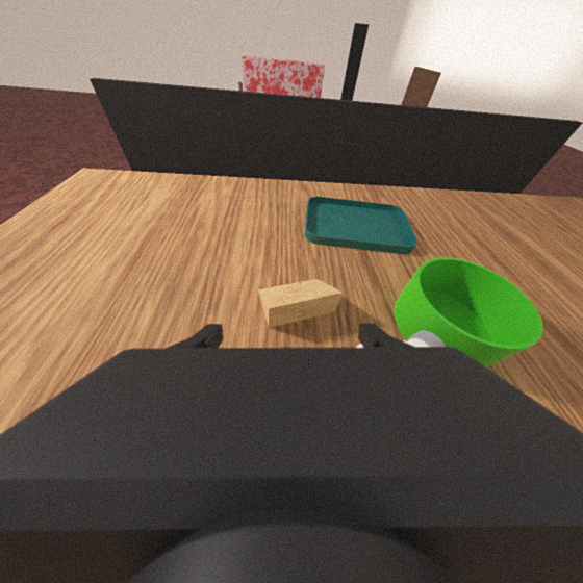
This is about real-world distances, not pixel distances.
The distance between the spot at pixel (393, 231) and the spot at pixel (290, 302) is 26 cm.
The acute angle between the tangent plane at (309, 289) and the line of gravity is 57°.
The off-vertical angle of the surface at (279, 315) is 0°.
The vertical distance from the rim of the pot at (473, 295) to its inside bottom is 5 cm.
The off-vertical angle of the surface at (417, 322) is 1°.
